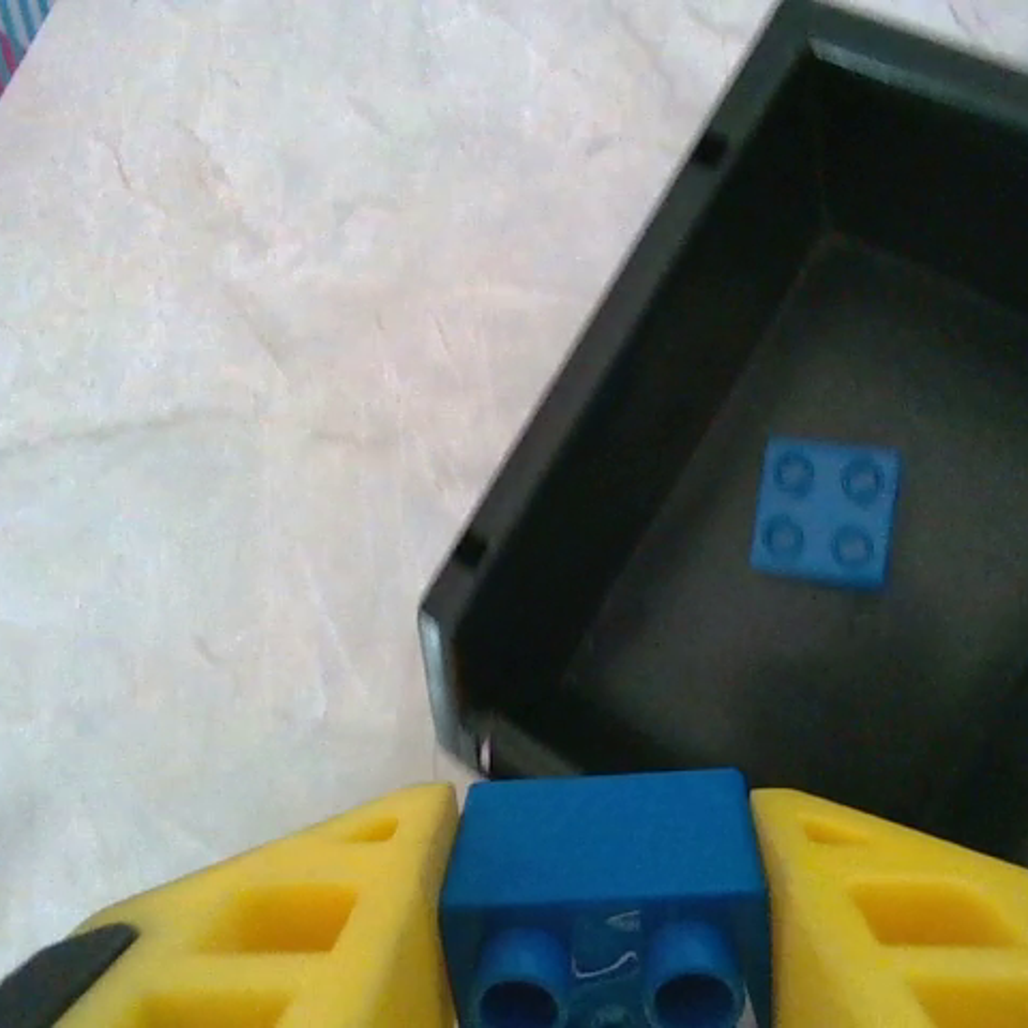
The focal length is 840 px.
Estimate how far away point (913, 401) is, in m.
0.215
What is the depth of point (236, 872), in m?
0.071
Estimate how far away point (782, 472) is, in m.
0.203
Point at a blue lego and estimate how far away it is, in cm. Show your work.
Pixel: (605, 900)
Endpoints: (440, 899), (767, 899)
Apparent size = 767 − 440 = 327 px
True size ≈ 2.9 cm
Distance from the camera = focal length × true size / apparent size = 840 × 2.9 / 327 = 7.4 cm
